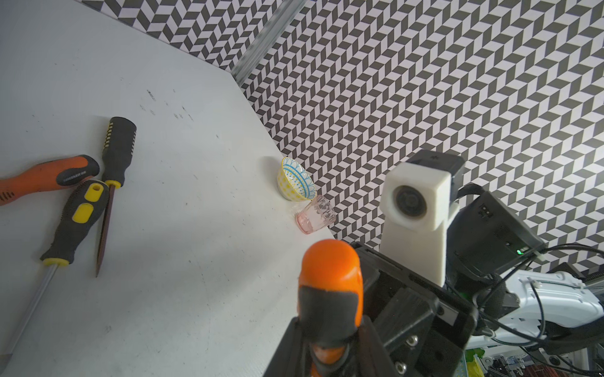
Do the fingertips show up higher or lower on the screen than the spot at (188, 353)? higher
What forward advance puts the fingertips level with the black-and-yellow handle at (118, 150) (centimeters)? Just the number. 19.1
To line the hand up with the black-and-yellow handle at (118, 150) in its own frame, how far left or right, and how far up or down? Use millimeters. left: 241 and up: 25
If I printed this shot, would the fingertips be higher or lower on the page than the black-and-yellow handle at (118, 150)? lower
